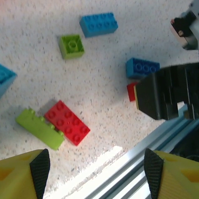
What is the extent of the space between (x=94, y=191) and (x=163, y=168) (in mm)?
205

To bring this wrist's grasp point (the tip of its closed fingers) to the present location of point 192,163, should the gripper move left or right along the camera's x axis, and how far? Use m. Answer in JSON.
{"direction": "right", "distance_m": 0.043}

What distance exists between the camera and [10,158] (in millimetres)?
75

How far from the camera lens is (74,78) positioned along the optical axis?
0.264 m

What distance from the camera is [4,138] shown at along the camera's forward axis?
0.683 ft

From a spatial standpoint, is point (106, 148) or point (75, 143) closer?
point (75, 143)

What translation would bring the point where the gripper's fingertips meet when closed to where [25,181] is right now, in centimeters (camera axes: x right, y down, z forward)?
(-2.8, -0.2, -3.0)

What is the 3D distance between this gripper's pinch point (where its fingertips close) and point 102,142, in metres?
0.172

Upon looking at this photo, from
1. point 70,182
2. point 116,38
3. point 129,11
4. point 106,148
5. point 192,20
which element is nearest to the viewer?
point 192,20

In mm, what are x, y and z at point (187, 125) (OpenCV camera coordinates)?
(188, 56, 346)

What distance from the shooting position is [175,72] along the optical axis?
185mm

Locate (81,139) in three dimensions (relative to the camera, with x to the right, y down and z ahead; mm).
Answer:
(-25, 57, 229)

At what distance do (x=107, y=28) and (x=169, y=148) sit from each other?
0.828 feet

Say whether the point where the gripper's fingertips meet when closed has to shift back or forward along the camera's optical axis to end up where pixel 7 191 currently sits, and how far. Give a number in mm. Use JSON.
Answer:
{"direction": "back", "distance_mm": 41}

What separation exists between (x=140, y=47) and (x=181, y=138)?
0.205 m

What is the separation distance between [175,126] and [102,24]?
9.65 inches

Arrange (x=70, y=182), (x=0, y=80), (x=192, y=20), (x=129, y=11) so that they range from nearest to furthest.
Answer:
(x=192, y=20), (x=0, y=80), (x=70, y=182), (x=129, y=11)

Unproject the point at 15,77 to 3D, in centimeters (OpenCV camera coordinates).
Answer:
(-11.9, -3.1, 22.4)

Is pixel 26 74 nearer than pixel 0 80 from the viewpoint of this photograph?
No

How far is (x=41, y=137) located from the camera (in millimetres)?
198

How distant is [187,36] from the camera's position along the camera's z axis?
18.7 cm

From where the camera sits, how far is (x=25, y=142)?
0.712ft

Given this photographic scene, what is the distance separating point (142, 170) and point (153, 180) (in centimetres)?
21.9

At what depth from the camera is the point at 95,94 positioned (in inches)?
10.75

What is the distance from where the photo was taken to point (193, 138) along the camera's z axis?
1.097 feet

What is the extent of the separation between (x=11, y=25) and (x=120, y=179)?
29.5 cm

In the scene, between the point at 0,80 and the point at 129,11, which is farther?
the point at 129,11
